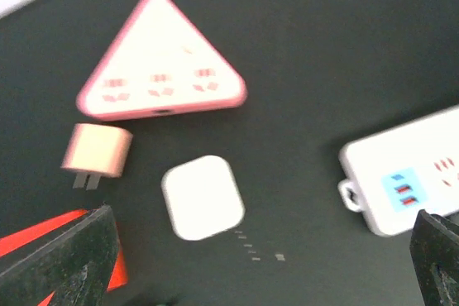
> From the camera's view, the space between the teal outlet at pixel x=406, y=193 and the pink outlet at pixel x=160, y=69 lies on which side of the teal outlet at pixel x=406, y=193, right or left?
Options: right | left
left
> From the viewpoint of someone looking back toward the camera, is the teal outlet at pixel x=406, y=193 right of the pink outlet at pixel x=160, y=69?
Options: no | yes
no
